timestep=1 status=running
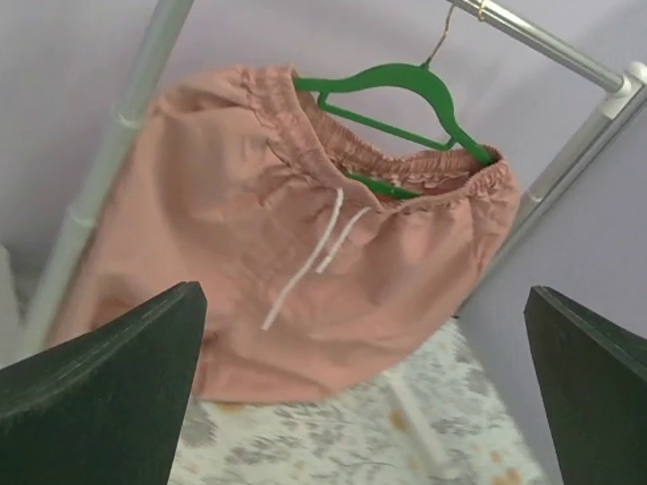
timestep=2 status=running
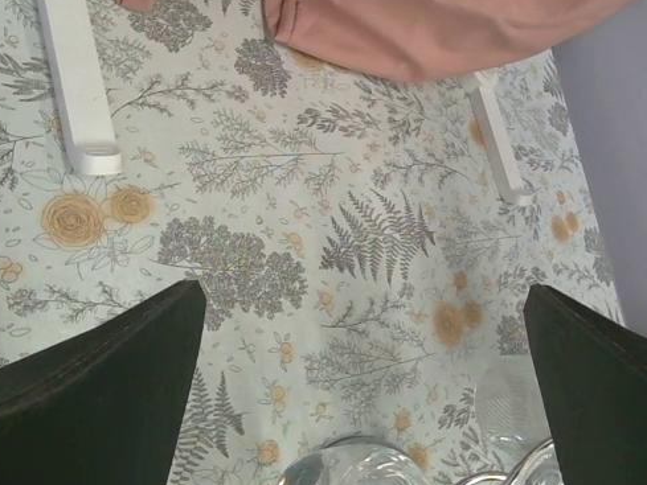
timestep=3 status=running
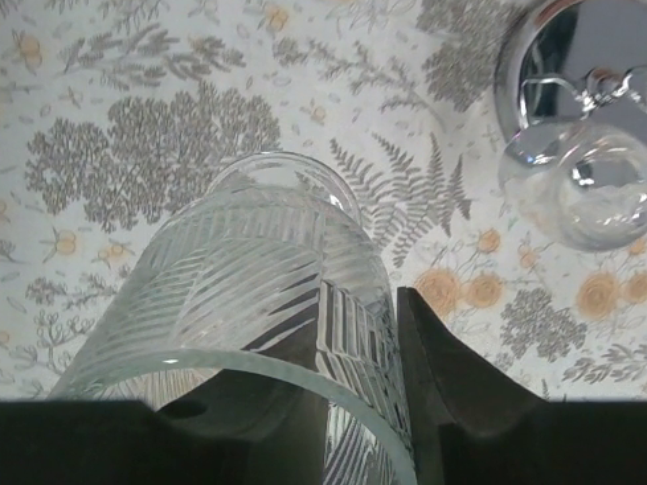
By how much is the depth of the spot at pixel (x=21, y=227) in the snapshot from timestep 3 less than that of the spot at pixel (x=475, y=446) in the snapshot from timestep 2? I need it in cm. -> 20 centimeters
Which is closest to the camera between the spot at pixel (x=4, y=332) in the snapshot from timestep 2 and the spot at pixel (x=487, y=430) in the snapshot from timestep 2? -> The spot at pixel (x=4, y=332) in the snapshot from timestep 2
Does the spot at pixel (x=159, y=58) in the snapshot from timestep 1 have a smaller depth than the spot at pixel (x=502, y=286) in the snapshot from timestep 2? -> Yes
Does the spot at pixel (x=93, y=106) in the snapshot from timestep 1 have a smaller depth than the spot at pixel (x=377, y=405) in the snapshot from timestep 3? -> No
